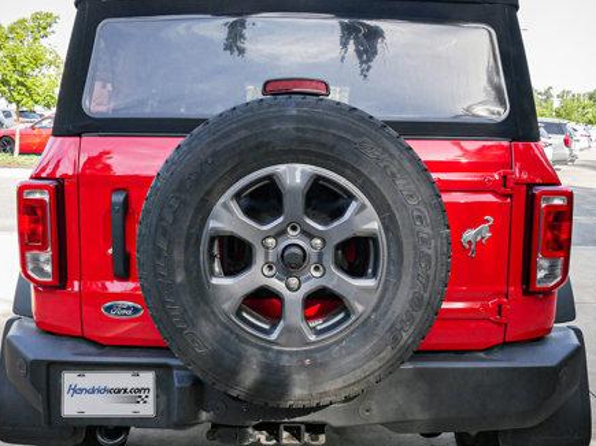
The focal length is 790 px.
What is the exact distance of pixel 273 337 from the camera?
2.40m

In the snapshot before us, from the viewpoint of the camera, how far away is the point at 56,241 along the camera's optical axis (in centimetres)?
274

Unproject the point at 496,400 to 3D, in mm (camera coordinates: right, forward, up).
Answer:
(672, 2679, -600)

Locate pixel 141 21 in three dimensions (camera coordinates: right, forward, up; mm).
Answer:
(-563, 2875, 728)

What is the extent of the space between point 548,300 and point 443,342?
1.45 ft

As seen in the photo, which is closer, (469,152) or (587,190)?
(469,152)

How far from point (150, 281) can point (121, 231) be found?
36 centimetres

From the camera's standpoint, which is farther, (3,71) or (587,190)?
(3,71)

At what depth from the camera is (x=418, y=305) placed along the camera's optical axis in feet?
7.82

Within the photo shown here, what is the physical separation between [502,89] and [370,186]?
0.81m

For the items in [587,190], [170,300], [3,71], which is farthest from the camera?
[3,71]

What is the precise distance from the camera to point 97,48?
2873mm

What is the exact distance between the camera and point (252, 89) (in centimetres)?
283

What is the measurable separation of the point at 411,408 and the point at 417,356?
0.60ft

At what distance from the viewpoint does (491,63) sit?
289cm

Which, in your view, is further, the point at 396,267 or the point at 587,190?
the point at 587,190

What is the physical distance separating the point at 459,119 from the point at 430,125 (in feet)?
0.38

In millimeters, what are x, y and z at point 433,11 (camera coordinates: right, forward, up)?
(486, 2861, 757)

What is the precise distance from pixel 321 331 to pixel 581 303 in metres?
5.27

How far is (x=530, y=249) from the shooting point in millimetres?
2772

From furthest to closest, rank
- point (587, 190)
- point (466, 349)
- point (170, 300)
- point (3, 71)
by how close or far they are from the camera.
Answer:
point (3, 71), point (587, 190), point (466, 349), point (170, 300)

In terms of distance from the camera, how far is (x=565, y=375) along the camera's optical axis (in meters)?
2.79

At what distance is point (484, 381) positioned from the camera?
2665 millimetres
